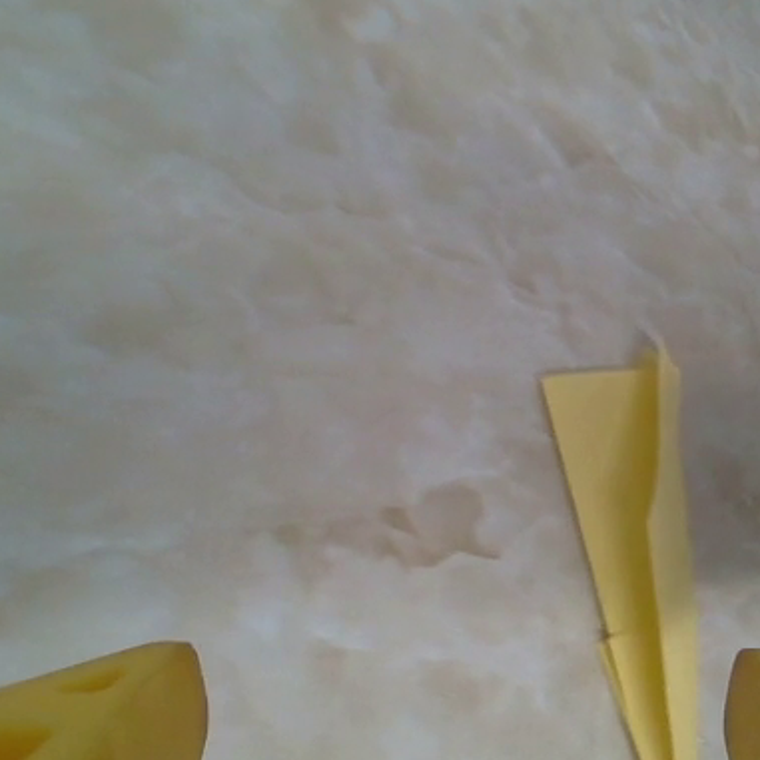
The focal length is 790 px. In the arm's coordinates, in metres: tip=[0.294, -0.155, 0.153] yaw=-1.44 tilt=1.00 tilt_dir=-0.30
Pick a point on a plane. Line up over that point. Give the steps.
Plane: at (639, 553)
Spot straight below the gripper: (169, 712)
Error right in the picture ≈ 0.167 m
Error up in the picture ≈ 0.062 m
Picture right, in the arm's axes = (cos(yaw), sin(yaw)) = (cos(-1.44), sin(-1.44)) = (0.130, -0.991)
Picture up, in the arm's axes = (-sin(yaw), cos(yaw)) = (0.991, 0.130)
Move = error right · picture right + error up · picture up = 0.167 · (0.130, -0.991) + 0.062 · (0.991, 0.130) = (0.083, -0.157) m
Goal = tip + move = (0.294, -0.155) + (0.083, -0.157) = (0.377, -0.312) m
Length of the move = √(0.083² + (-0.157)²) = 0.178 m
Already lined up (within 0.02 m)? 0.178 ≥ 0.02, so no
